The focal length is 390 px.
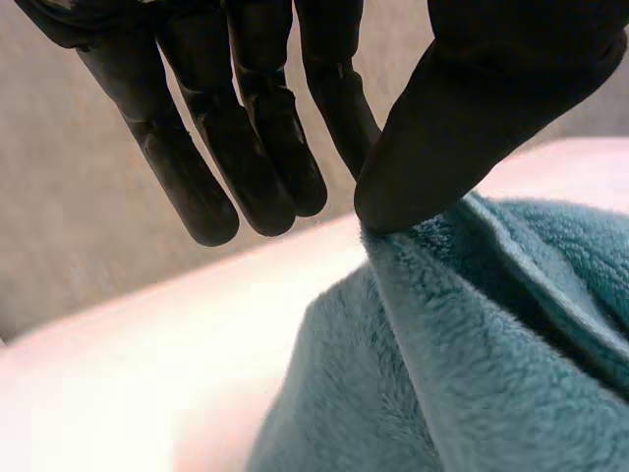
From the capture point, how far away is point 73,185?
1.982 ft

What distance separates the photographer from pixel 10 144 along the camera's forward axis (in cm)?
56.5

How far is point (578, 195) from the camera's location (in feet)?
1.858

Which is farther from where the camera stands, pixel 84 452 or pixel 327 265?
pixel 327 265

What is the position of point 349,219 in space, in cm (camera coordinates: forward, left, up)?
(74.7, -6.5, 3.8)

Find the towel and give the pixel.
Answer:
(472,374)

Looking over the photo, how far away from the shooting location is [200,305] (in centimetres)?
55.1

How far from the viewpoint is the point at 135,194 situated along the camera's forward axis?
63.8 centimetres

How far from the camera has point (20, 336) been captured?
2.019 ft

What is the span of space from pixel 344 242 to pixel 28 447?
18.23 inches

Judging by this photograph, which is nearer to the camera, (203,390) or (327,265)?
(203,390)

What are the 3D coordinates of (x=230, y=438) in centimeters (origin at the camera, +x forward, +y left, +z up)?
(30.3, 6.7, -15.7)

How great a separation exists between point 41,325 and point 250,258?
35.8 cm

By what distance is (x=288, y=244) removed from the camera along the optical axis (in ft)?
2.298

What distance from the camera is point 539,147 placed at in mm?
897

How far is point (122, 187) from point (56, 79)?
6.99 inches

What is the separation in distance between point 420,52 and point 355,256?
0.451m

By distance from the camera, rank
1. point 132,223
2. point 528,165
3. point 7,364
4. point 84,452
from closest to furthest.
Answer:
point 84,452
point 7,364
point 132,223
point 528,165
